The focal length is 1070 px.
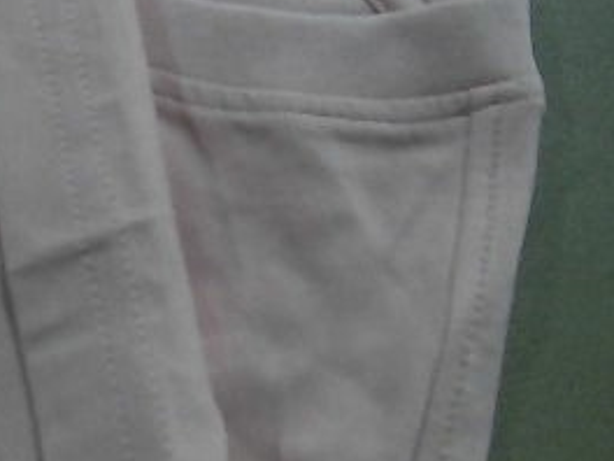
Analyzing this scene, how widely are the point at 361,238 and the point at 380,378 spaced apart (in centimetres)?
2.4

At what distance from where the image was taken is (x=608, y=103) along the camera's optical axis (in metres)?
0.199

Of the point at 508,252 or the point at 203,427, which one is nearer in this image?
the point at 203,427

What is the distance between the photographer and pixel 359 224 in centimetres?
18.4

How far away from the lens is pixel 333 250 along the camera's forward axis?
0.182 m

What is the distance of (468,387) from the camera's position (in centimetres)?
17.8

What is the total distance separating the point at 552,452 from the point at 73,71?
100mm

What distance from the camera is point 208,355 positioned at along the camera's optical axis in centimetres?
17.5

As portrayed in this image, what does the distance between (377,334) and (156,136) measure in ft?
0.162

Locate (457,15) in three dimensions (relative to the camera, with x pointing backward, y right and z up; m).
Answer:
(-0.199, 0.027, 0.039)

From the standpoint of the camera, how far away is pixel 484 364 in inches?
7.06

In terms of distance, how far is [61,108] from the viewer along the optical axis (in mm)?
180

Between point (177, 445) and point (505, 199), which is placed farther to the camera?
point (505, 199)

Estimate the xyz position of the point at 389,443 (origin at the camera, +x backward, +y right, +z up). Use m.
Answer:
(-0.173, 0.013, -0.033)

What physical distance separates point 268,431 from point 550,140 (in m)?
0.072

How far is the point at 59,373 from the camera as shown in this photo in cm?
16.6

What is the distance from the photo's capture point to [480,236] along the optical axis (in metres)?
0.186

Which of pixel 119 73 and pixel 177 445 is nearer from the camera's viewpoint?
pixel 177 445

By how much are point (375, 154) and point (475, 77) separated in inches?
0.94

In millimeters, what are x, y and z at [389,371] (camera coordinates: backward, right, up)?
(-176, 13, -22)

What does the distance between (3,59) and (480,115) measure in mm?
84
